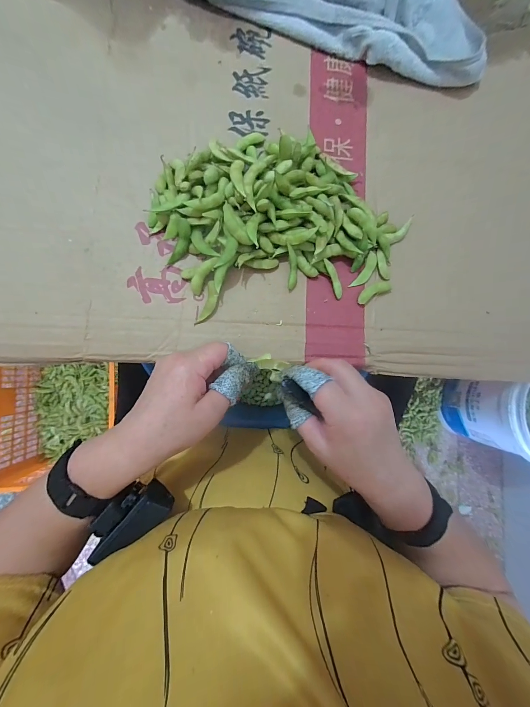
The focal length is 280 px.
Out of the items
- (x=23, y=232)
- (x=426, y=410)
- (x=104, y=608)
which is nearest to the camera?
(x=104, y=608)

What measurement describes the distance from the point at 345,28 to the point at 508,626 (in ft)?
1.955

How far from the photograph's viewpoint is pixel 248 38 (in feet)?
1.041

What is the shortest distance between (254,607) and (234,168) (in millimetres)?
353

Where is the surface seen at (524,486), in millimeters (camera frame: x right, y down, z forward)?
(933, 480, 1015)

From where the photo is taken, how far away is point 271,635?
16.7 centimetres

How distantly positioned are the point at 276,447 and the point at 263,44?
0.472m

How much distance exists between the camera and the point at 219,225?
27.8cm

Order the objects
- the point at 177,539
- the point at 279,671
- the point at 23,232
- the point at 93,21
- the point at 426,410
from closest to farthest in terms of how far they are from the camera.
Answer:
the point at 279,671 < the point at 177,539 < the point at 23,232 < the point at 93,21 < the point at 426,410

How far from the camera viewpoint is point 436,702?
15.8cm

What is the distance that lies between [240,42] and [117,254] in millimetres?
278

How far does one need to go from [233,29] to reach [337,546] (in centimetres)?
53.3

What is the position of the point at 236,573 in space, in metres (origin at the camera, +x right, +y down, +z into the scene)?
(-0.020, 0.149, 0.191)

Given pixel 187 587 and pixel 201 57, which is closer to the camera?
pixel 187 587

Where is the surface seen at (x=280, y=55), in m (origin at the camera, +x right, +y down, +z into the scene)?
(0.018, -0.337, 0.319)

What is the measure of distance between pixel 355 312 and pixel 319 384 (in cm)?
11.5

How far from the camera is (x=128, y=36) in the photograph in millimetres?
306

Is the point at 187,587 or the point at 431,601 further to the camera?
the point at 431,601

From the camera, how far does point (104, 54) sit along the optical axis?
30.1cm

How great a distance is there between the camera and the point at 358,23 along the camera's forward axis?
308 millimetres

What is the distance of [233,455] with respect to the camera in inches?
13.51

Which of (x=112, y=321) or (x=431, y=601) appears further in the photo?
(x=112, y=321)

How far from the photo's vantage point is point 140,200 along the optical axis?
301 millimetres
